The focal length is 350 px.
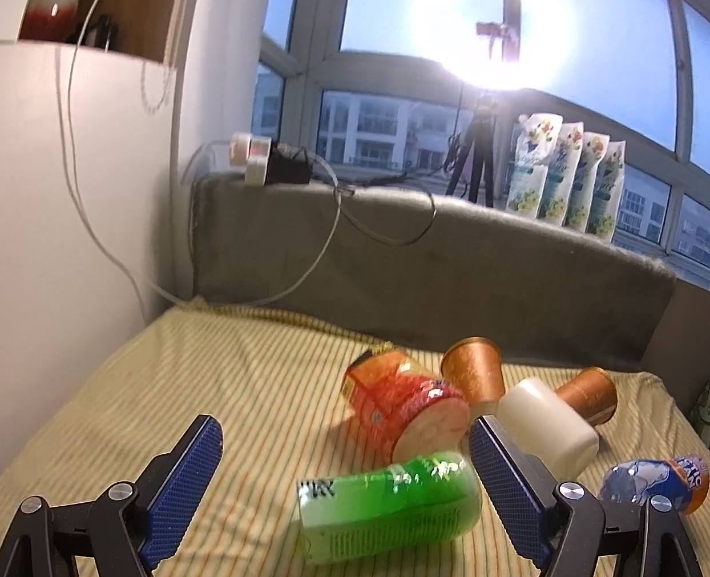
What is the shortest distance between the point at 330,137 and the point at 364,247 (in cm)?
86.6

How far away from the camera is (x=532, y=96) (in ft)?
3.338

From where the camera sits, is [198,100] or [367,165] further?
[367,165]

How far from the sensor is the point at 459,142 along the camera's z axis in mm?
530

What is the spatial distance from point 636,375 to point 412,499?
0.490 metres

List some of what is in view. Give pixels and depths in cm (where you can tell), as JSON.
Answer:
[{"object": "white wall", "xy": [10, 228]}, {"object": "green cup", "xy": [388, 505], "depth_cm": 17.6}, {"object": "striped cloth", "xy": [123, 400], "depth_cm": 29.0}, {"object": "red-orange cup", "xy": [403, 400], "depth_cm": 25.1}, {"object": "white cup", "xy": [547, 423], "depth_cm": 25.0}]

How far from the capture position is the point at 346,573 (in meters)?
0.172

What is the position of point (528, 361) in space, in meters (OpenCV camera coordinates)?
(0.272, 0.108, 0.494)

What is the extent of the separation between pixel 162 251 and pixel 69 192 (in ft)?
0.743

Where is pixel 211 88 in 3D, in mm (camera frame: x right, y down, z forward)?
(-255, -373, 529)

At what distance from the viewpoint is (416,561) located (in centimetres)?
18.5

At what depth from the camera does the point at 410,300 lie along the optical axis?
1.637ft

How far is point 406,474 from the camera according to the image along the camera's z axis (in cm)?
19.4

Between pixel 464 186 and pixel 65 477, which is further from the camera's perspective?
pixel 464 186

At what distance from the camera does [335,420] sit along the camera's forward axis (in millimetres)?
323

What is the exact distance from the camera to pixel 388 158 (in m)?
1.201

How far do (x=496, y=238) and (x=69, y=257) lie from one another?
551 millimetres

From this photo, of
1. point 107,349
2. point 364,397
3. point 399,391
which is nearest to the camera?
point 399,391
